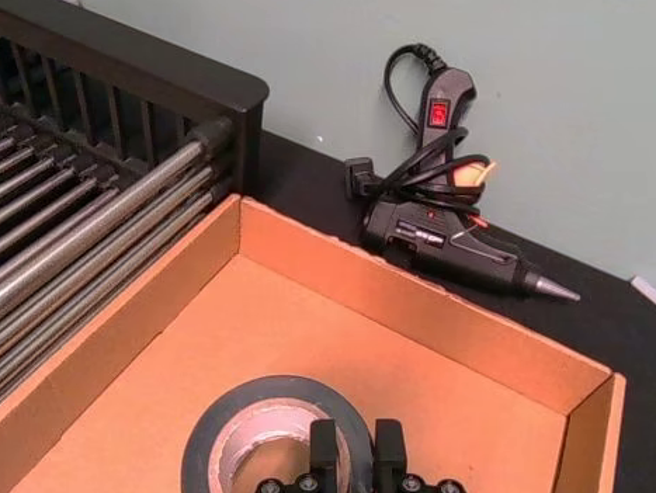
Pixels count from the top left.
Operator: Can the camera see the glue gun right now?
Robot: yes
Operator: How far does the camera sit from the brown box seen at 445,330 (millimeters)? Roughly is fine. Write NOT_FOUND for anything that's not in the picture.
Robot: 265 mm
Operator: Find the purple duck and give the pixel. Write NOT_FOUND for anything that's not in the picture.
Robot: NOT_FOUND
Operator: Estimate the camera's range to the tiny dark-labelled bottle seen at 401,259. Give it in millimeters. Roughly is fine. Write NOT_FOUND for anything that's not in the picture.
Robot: NOT_FOUND
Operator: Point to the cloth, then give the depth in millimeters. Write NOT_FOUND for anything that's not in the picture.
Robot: NOT_FOUND
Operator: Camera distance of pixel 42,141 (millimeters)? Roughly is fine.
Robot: 335 mm
